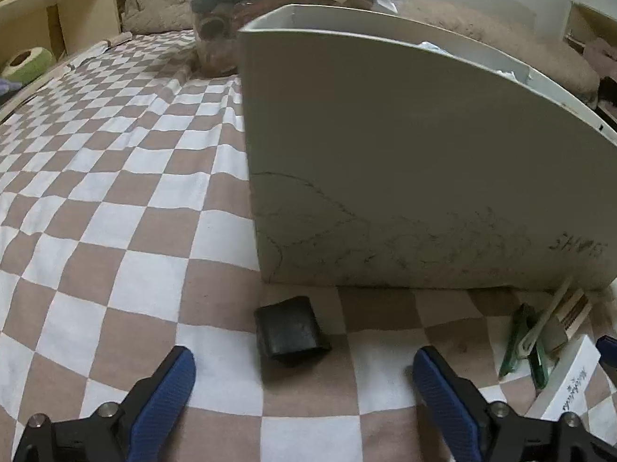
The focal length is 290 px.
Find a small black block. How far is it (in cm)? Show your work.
Position in the image: (289, 334)
Endpoints: (258, 343), (316, 320)
Size in pixels = √((316 − 258)² + (343 − 320)²) = 62 px
Real size ≈ 2.4 cm
Distance = focal length × real size ÷ size in pixels = 290 × 2.4 ÷ 62 = 11.2 cm
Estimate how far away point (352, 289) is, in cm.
14.2
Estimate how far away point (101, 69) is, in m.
0.37
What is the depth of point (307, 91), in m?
0.07
